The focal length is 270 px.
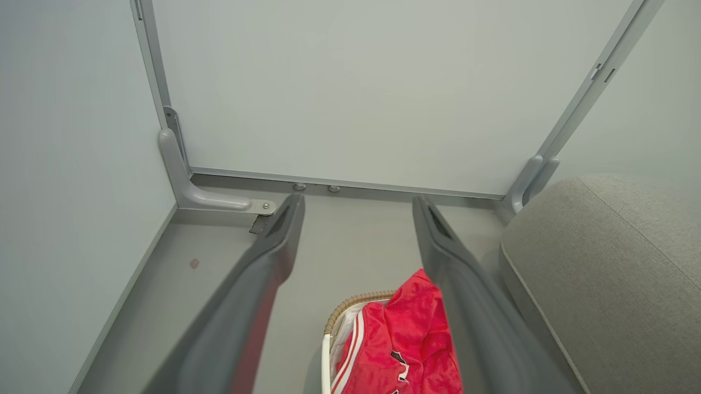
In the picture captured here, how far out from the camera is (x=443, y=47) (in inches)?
22.45

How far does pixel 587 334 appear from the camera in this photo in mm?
406

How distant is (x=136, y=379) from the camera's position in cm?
39.7

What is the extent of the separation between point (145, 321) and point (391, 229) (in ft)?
1.921

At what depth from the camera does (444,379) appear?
35.6 cm

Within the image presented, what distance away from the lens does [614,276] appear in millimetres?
386

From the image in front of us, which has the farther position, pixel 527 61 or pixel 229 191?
pixel 229 191

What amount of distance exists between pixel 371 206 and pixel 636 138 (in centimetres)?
83.3

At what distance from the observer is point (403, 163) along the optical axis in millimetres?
754

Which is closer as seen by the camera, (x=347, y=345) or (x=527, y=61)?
(x=347, y=345)

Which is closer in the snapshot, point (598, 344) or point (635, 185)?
point (598, 344)

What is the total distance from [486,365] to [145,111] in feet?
1.843

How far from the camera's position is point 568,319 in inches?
17.26

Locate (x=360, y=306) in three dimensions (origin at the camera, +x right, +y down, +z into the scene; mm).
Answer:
(12, 189, 416)

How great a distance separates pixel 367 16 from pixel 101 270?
61.7 cm

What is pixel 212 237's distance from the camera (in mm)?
632

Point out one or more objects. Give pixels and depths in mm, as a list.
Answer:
- basket (328, 349): 338 mm
- seat (602, 273): 401 mm
- clothing (404, 339): 408 mm

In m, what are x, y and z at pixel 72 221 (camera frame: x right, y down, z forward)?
(-0.340, 0.043, 0.304)
